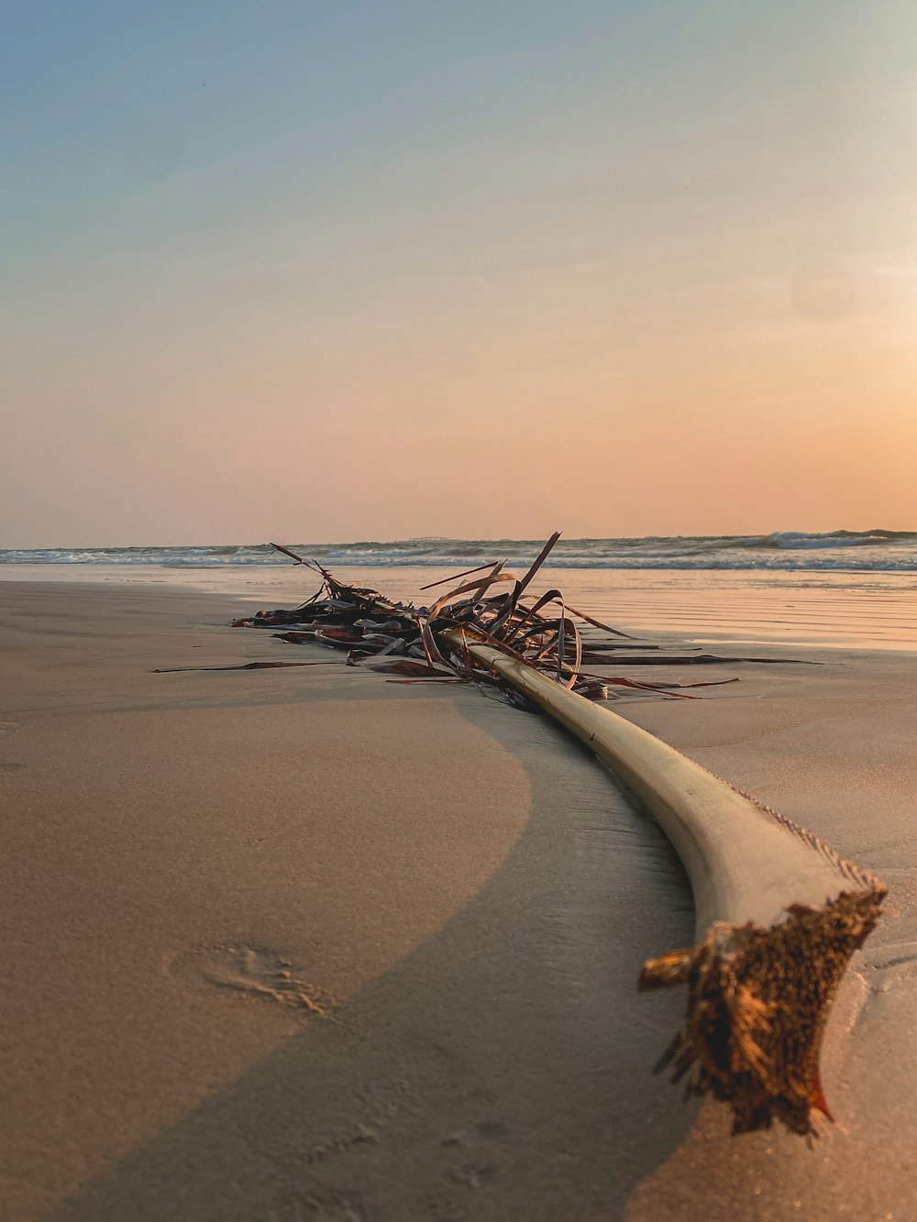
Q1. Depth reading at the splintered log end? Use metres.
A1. 0.715

